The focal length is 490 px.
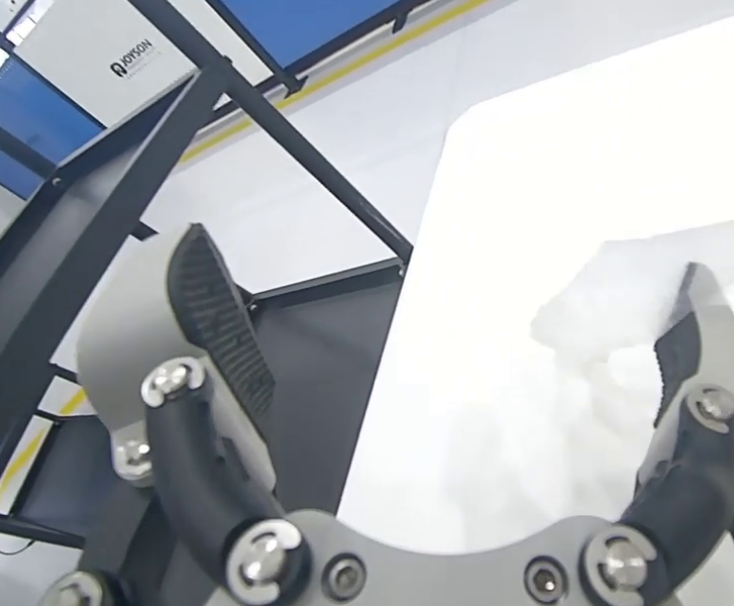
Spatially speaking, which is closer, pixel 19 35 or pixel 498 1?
pixel 498 1

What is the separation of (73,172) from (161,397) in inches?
25.18

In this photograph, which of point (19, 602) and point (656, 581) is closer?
point (656, 581)

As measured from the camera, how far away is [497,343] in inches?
10.94

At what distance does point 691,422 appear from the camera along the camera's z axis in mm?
80

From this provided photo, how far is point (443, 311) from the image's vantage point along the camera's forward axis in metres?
0.317

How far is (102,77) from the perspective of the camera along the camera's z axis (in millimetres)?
2686

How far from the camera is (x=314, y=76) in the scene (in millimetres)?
2641

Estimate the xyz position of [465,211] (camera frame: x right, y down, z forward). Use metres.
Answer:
(0.073, -0.068, 0.348)

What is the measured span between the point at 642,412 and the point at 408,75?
6.524ft

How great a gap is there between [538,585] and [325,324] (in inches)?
26.59

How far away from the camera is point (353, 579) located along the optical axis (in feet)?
0.230

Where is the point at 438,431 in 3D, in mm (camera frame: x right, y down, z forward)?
(41, 72, 276)

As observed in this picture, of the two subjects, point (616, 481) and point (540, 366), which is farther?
point (540, 366)

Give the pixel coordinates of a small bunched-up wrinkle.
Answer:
[592, 314]

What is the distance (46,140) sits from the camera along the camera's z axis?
3.056m

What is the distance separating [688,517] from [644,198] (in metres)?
0.235

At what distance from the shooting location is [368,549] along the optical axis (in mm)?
70
